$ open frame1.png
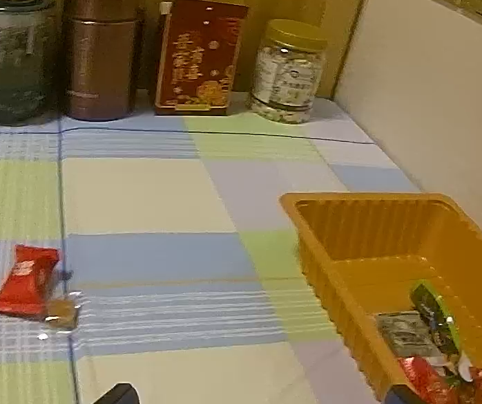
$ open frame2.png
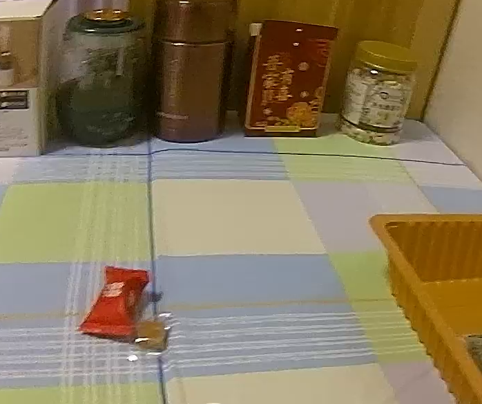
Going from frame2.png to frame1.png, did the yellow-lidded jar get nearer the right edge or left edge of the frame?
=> Left edge.
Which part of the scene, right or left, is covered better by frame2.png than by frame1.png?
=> Left.
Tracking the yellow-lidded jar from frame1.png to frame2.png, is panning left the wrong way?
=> Yes.
